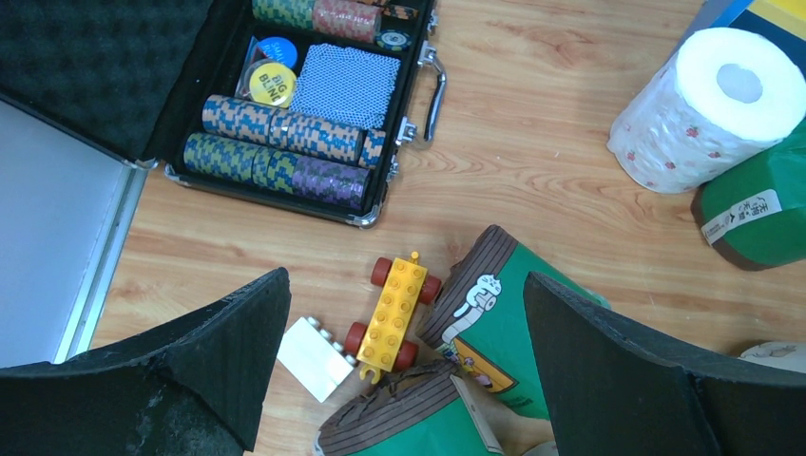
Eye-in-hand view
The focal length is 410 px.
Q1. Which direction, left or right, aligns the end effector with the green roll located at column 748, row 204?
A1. Right, that's it.

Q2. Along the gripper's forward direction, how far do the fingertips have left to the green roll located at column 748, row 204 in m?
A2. Estimated 0.154 m.

